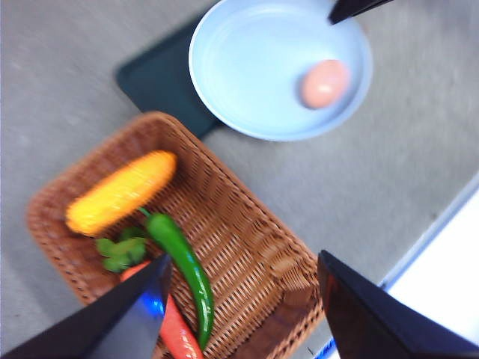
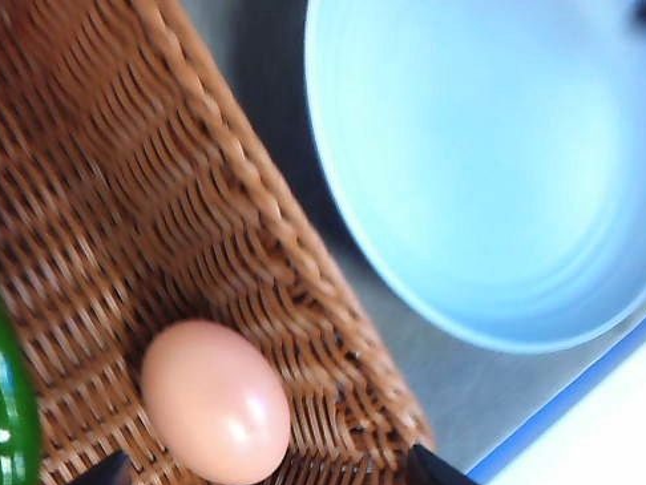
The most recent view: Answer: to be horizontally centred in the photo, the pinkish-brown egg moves right.
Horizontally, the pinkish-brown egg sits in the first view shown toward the right.
